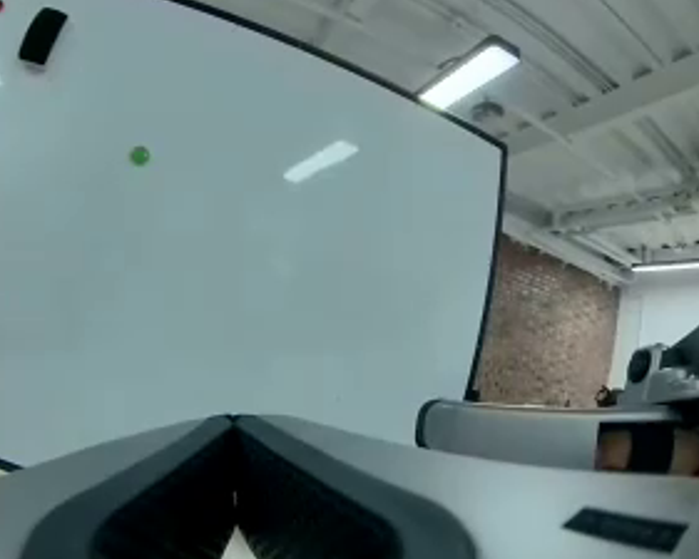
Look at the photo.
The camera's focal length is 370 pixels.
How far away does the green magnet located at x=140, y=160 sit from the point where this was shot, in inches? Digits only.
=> 20.4
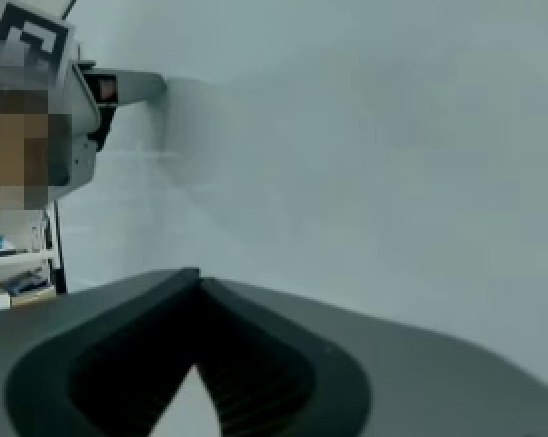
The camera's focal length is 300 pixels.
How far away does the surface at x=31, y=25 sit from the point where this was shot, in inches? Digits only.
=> 5.3
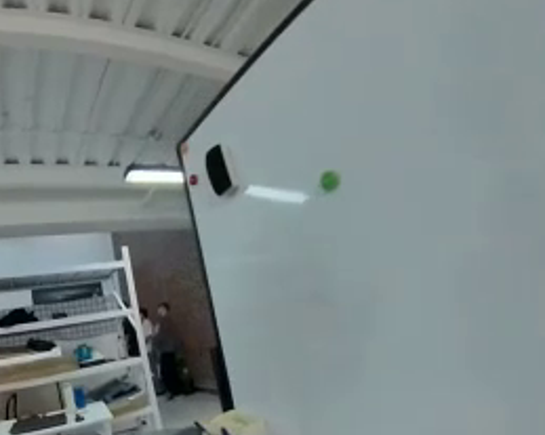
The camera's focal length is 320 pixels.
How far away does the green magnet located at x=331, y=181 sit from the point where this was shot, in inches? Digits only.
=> 20.8
